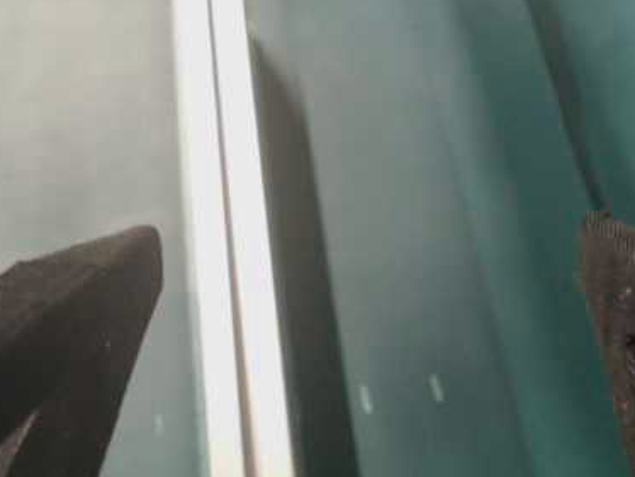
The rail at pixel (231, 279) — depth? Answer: 44.4 cm
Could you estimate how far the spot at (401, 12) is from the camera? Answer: 58.0 cm
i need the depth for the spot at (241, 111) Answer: 48.3 cm
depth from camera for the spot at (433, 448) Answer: 44.0 cm
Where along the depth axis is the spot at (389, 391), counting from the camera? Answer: 45.6 cm
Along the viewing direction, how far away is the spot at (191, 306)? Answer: 48.2 cm
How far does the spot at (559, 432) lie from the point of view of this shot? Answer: 44.0 cm
